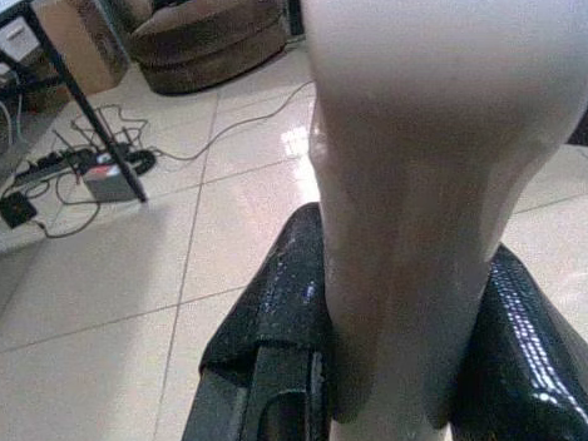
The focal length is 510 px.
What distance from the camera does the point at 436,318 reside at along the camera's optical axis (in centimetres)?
5.9

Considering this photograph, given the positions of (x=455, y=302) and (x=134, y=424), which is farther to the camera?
(x=134, y=424)

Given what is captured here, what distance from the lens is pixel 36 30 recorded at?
1.27 metres

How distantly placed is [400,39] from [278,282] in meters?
0.03

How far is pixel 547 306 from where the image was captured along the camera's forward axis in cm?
6.7

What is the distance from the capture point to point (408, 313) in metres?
0.06

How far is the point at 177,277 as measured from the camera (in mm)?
1291

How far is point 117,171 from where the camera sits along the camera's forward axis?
5.292 feet

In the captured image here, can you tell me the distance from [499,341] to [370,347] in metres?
0.02

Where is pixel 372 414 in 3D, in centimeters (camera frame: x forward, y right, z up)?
(7.1, 1.1, -2.7)

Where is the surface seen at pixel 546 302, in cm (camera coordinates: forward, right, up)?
(6.7, 3.4, -1.1)

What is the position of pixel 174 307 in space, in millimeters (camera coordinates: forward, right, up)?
(1209, -269, -199)

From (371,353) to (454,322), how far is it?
11mm

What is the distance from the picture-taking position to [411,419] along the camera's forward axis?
7.2cm

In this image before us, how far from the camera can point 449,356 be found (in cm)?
6.4

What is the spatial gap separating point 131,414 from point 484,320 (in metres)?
1.06

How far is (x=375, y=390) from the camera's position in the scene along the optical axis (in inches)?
2.64
